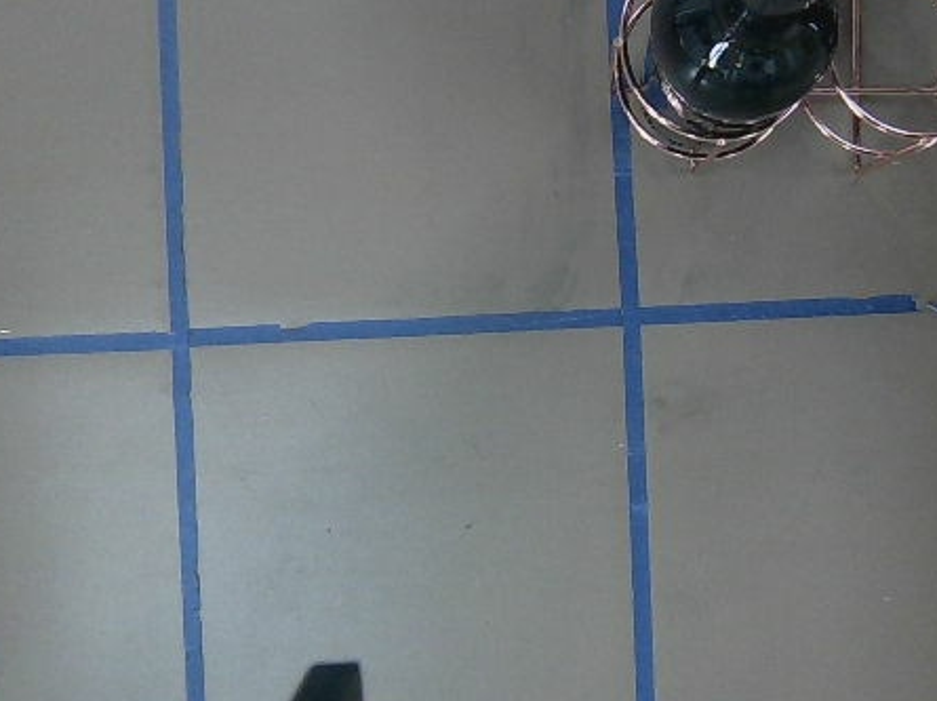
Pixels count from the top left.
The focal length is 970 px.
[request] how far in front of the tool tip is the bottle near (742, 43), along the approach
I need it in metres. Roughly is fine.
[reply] I'd say 0.19 m.
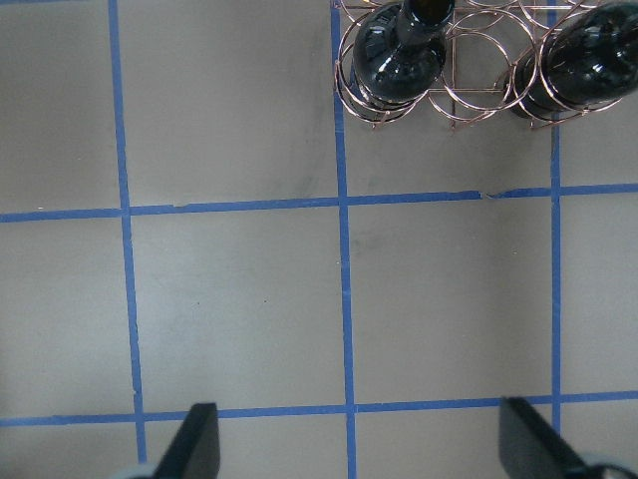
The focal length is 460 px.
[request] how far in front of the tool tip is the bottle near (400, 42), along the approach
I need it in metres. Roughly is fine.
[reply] I'd say 0.17 m.
